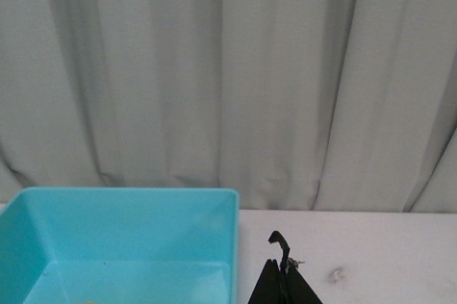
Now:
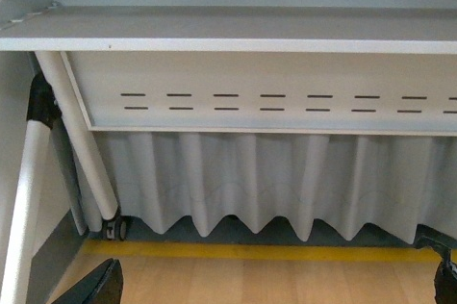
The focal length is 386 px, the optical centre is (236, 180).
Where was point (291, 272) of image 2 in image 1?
hidden
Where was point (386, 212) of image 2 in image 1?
hidden
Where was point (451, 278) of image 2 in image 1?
on the gripper
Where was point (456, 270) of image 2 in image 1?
on the gripper
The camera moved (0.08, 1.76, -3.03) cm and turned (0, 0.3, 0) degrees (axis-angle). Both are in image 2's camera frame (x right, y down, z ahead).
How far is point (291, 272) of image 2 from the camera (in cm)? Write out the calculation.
Same point in image 1: hidden, so can't triangulate
Estimated depth ≈ 87.2 cm
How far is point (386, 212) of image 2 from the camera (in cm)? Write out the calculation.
Same point in image 1: hidden, so can't triangulate
Estimated depth ≈ 90.3 cm
